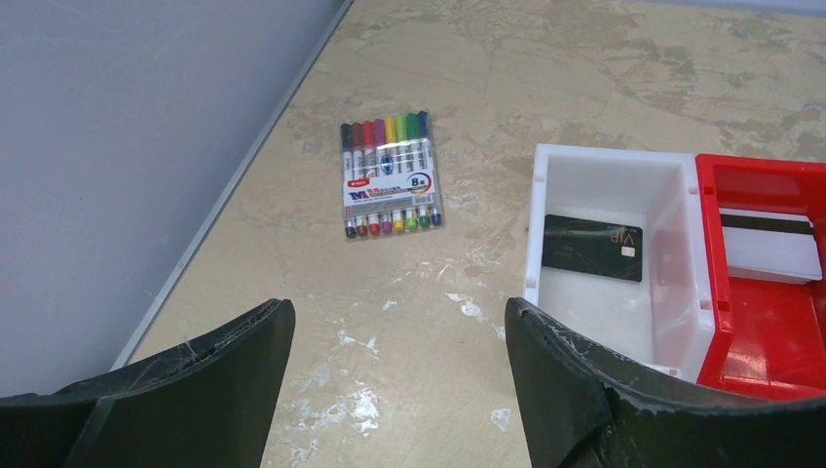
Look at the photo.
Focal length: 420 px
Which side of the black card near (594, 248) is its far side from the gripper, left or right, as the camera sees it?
Right
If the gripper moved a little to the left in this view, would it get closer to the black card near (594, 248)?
No
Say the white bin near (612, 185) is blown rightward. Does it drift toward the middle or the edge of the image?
The edge
